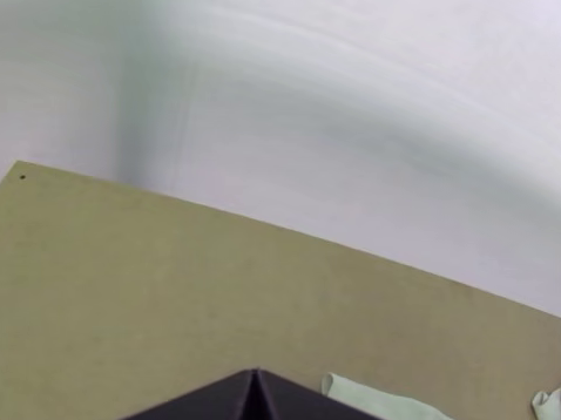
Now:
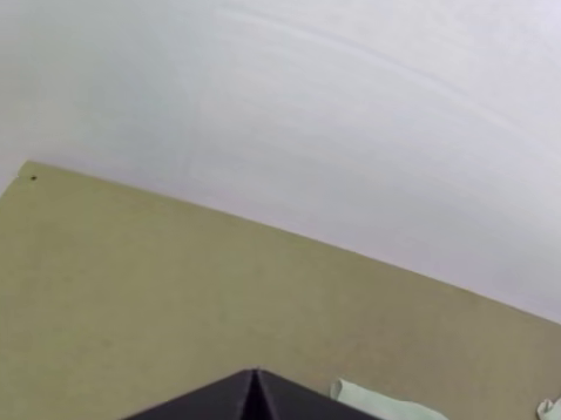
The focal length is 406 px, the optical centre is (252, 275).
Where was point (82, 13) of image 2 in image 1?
[69, 11]
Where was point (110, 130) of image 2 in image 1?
[99, 128]
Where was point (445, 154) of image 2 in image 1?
[435, 146]
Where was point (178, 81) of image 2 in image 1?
[166, 78]
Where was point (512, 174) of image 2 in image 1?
[503, 166]
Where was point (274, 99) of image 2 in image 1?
[261, 93]
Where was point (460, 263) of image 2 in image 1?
[452, 256]
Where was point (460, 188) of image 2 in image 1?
[451, 180]
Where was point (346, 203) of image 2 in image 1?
[336, 197]
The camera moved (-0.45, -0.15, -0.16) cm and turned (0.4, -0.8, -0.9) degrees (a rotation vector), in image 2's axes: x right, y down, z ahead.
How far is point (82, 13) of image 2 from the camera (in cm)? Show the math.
Same point in image 1: (69, 11)
Lens distortion: too large to triangulate
Depth by eye ~ 32.8 cm
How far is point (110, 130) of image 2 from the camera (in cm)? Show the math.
Same point in image 1: (99, 128)
Lens distortion: too large to triangulate
Depth by eye ~ 45.0 cm
